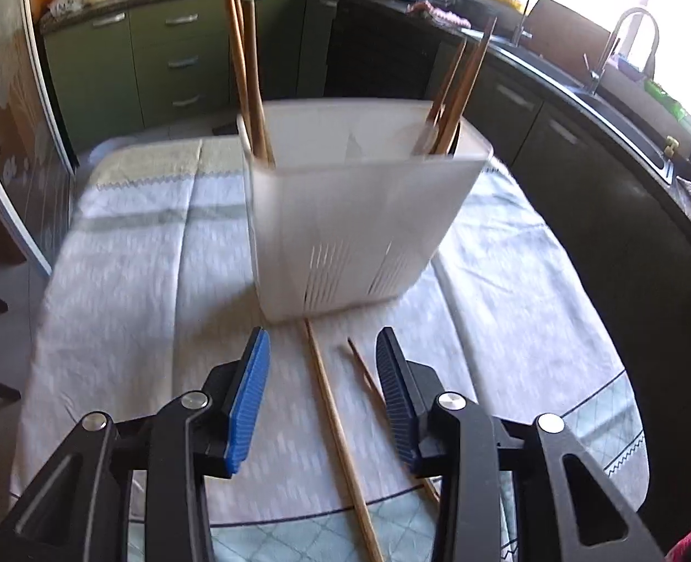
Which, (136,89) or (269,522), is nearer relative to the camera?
(269,522)

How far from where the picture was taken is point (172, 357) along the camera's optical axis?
0.232 meters

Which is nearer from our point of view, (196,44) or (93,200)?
(93,200)

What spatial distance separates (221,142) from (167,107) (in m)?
1.353

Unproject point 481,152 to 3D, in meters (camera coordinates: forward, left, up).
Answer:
(0.185, -0.085, 0.077)

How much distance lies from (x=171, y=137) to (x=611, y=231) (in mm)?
1858

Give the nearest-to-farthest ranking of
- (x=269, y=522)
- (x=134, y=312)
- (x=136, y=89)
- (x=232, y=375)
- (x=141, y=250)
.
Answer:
(x=232, y=375)
(x=269, y=522)
(x=134, y=312)
(x=141, y=250)
(x=136, y=89)

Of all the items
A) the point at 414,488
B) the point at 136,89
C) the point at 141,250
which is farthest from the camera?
the point at 136,89

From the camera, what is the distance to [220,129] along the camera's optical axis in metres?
1.550

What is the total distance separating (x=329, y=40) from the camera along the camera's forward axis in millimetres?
1260

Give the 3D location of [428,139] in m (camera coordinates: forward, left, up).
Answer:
(0.214, -0.059, 0.096)

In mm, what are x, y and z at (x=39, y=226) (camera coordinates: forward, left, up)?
(691, 902, 140)

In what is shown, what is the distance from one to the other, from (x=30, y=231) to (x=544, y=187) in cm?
142.3

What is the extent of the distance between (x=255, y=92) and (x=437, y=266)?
24.2cm

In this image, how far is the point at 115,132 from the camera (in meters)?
1.258

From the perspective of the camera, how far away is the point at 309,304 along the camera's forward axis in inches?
9.97

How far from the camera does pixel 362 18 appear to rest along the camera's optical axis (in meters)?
1.034

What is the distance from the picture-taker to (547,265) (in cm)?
36.8

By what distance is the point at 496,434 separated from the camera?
0.244 ft

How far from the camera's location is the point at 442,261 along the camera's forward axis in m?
0.337

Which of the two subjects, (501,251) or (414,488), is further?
(501,251)

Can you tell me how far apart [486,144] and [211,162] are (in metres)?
0.310

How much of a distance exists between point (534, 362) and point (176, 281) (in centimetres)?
34.2
